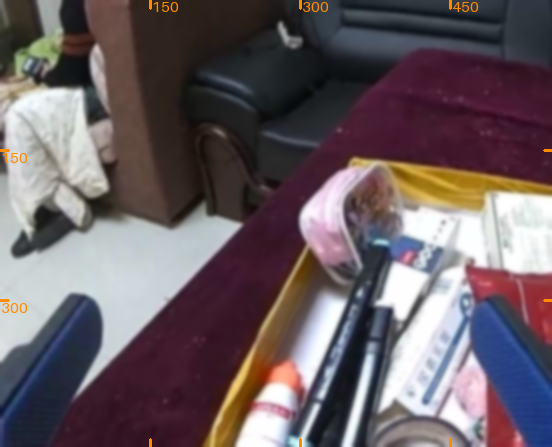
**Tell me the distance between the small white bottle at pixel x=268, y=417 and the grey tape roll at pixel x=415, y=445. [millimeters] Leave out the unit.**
83

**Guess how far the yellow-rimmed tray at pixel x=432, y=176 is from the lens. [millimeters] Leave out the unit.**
357

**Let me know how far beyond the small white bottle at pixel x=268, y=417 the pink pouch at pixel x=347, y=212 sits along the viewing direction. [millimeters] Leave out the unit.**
67

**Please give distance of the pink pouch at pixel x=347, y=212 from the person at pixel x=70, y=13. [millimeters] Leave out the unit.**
1395

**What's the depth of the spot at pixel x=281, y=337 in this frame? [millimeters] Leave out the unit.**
273

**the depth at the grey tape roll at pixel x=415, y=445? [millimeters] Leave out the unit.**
213

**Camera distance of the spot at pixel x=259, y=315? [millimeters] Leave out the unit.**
301

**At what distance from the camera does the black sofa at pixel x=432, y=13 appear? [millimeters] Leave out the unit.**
1342

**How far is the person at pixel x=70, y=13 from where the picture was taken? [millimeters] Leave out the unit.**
1237

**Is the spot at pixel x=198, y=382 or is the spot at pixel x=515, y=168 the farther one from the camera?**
spot at pixel x=515, y=168

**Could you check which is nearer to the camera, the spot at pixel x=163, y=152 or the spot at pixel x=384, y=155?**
spot at pixel x=384, y=155

